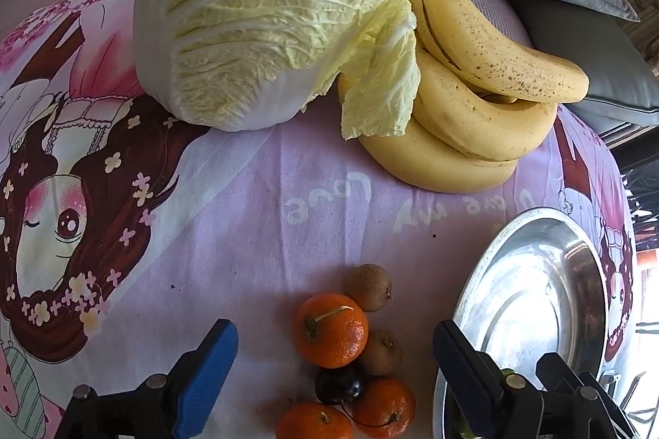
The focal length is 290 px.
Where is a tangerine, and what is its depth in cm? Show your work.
Location: (330, 327)
Edges: (293, 330), (367, 330)
Apparent size = 367 − 293 = 74 px
True size ≈ 3.5 cm
Distance from the camera = focal length × true size ÷ apparent size = 290 × 3.5 ÷ 74 = 13.7 cm
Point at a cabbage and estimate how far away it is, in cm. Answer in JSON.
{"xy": [247, 20], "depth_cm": 6.0}
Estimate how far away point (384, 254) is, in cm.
16.8
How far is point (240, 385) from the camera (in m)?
0.14
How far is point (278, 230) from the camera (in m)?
0.15
